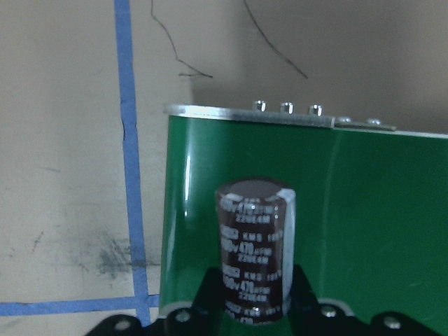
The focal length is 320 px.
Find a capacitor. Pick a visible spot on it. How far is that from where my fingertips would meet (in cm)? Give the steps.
Where the fingertips would meet: pixel (250, 285), depth ~ 16.0 cm
Capacitor: pixel (255, 206), depth ~ 12.1 cm
Forward = object depth - fingertip depth = 12.1 - 16.0 = -3.9 cm
Right of the fingertips ~ -0.1 cm
Down from the fingertips ~ -4.4 cm
Total distance = sqrt(forward**2 + right**2 + down**2) = sqrt((-3.9)**2 + (-0.1)**2 + (-4.4)**2) = 5.9 cm
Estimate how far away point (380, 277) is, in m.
0.178
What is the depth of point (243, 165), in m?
0.161
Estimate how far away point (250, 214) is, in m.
0.121
